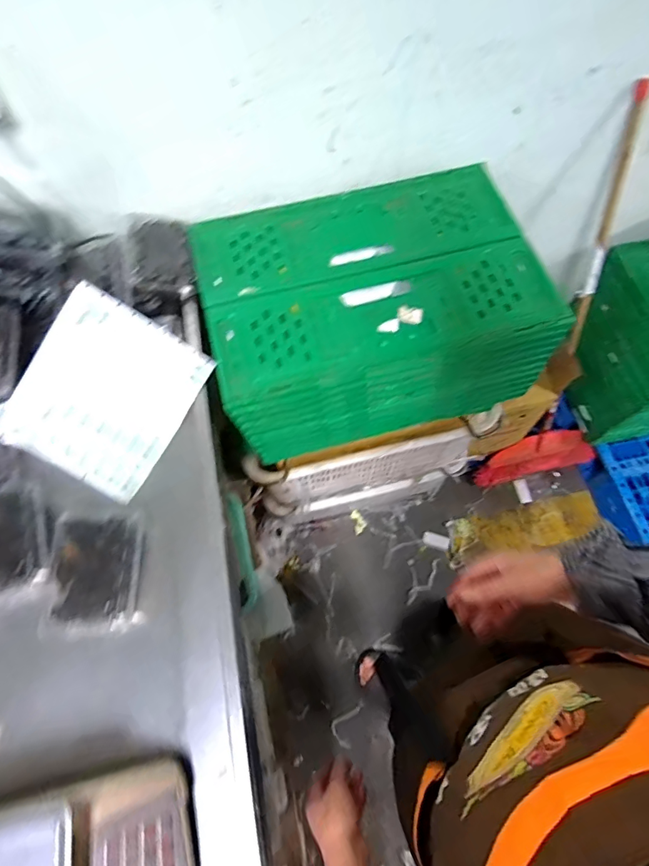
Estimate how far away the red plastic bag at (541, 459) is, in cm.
148.2
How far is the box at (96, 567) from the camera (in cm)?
68.2
